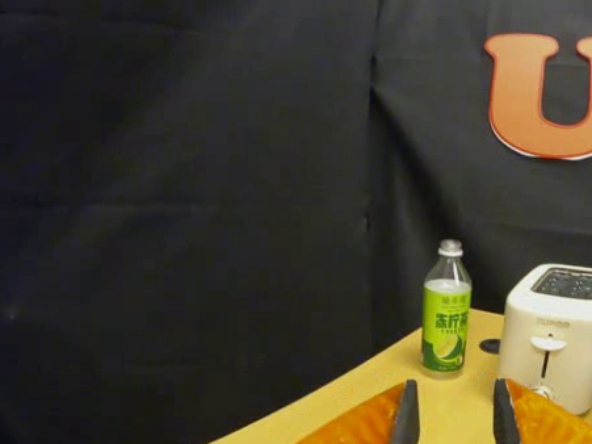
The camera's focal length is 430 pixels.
Input: Say the depth of the point at (590, 15).
Output: approx. 574 mm
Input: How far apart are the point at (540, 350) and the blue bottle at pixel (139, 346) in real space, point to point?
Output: The camera can't see the blue bottle from here.
Input: Do you see a green-labelled bottle anywhere?
Output: yes
